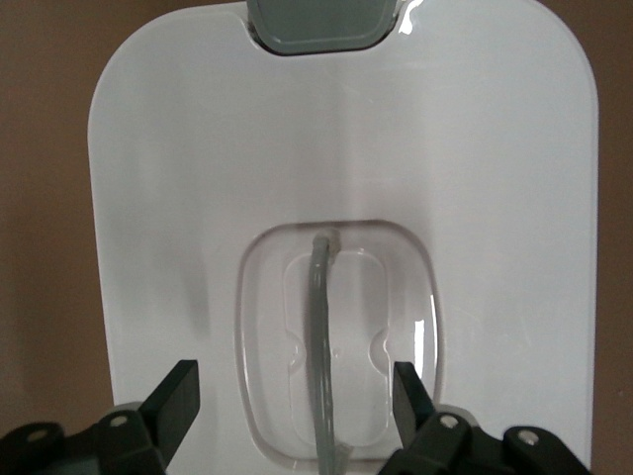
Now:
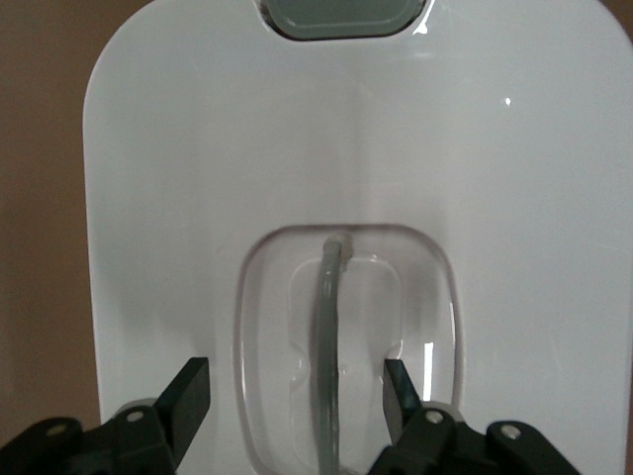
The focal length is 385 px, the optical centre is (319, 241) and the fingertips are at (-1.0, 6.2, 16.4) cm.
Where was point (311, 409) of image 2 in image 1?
[308, 391]
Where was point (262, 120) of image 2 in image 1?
[253, 128]
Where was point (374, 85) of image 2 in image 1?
[354, 94]
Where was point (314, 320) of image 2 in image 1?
[307, 309]
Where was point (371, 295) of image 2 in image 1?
[358, 285]
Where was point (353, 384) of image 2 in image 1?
[345, 366]
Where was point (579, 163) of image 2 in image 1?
[543, 160]
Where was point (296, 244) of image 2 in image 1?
[288, 241]
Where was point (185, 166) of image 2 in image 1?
[183, 172]
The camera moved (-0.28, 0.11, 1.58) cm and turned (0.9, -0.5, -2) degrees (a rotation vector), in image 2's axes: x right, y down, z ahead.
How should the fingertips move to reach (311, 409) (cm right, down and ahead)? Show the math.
Same point in image 1: (308, 391)
Lens distortion: small, but the point shifts too little to triangulate reliably
Depth ≈ 17.0 cm
Right of the camera = (x - centre x) · depth / focal length = (311 - 319) · 17.0 / 385 = -0.4 cm
Down from the camera = (y - centre y) · depth / focal length = (409 - 241) · 17.0 / 385 = 7.4 cm
From the fingertips = (right, down, depth) - fingertips = (-0.4, 7.4, 17.0) - (-1.0, 6.2, 16.4) = (0.6, 1.2, 0.6) cm
Between the fingers? maybe
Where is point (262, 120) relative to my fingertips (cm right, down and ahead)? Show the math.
Same point in image 1: (253, 128)
Lens distortion: small
With the camera's turn undone = (253, 128) rotated by (-0.9, 0.5, 2) degrees = (261, 133)
Disparity in y = 133 - 120 = 13 px
Pixels from centre = 133 - 241 = -108 px
Depth = (focal length · move down - pixels from centre · move ahead) / disparity = (385 · 0.11 - (-108) · 1.58) / 13 = (42.35 - (-170.64)) / 13 = 212.99 / 13 = 16.4 cm
Right of the camera = (x - centre x) · depth / focal length = (262 - 319) · 16.4 / 385 = -2.4 cm
Down from the camera = (y - centre y) · depth / focal length = (120 - 241) · 16.4 / 385 = -5.2 cm
From the fingertips = (right, down, depth) - fingertips = (-2.4, -5.2, 16.4) - (-1.0, 6.2, 16.4) = (-1.4, -11.4, 0.0) cm
Between the fingers? no
